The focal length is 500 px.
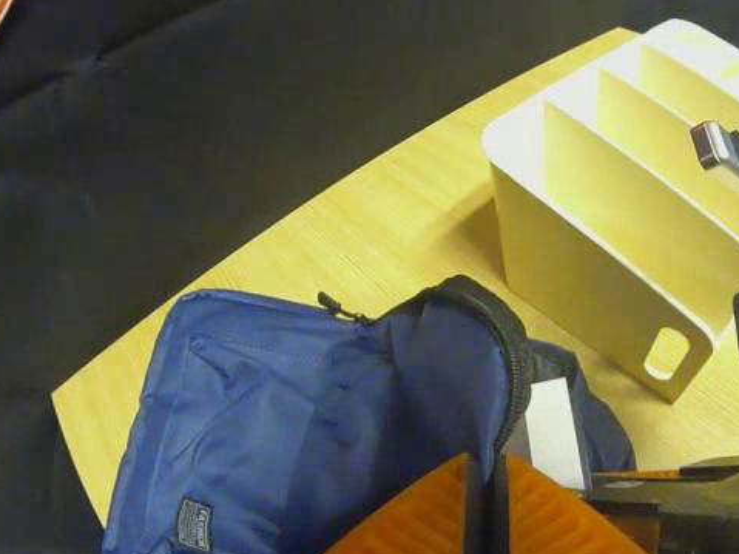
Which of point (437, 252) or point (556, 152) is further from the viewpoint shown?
point (437, 252)

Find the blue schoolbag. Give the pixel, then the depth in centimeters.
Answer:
(289,432), 35.5 centimeters

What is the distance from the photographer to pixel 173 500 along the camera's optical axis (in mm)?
328

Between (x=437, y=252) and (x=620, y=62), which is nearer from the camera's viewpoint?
(x=620, y=62)

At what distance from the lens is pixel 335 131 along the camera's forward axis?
549 mm

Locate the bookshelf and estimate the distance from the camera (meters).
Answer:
[644,209], 0.355 meters

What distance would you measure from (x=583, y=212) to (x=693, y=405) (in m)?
0.231

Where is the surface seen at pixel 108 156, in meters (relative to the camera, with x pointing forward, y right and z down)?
(0.388, -0.239, -0.116)

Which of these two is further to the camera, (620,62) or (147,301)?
(147,301)

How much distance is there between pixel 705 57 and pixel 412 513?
22.29 inches

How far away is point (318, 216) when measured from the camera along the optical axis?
1.942 feet

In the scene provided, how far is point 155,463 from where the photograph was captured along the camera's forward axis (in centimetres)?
34.8

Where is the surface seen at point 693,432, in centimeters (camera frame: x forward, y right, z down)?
(33.6, 26.9, 15.8)

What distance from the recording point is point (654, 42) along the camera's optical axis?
0.407m

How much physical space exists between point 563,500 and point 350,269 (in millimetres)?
444

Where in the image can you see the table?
(397, 209)

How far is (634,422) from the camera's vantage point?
1.199 feet

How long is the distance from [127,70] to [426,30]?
0.337 m

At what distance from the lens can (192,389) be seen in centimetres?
38.7

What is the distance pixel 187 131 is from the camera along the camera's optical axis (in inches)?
16.75
